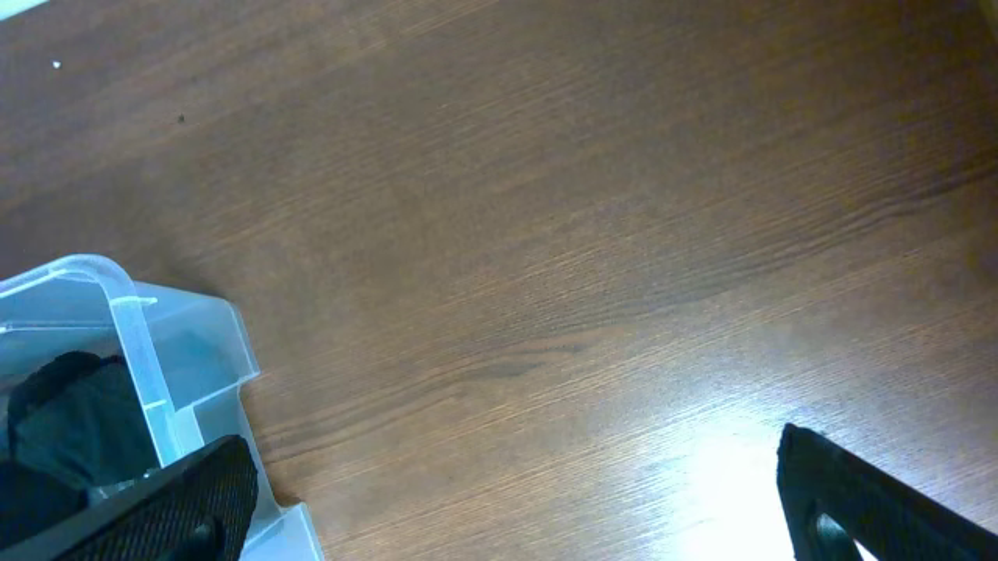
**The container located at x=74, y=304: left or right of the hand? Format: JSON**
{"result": "left"}

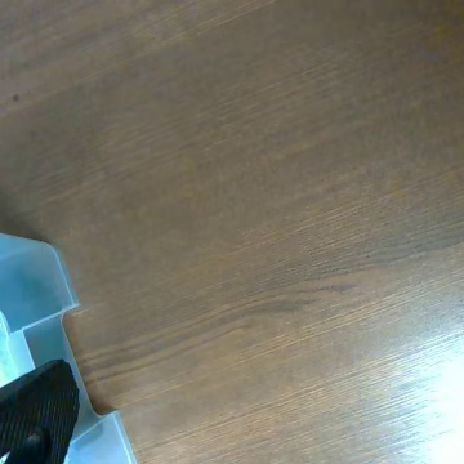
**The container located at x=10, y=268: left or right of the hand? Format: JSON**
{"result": "left"}

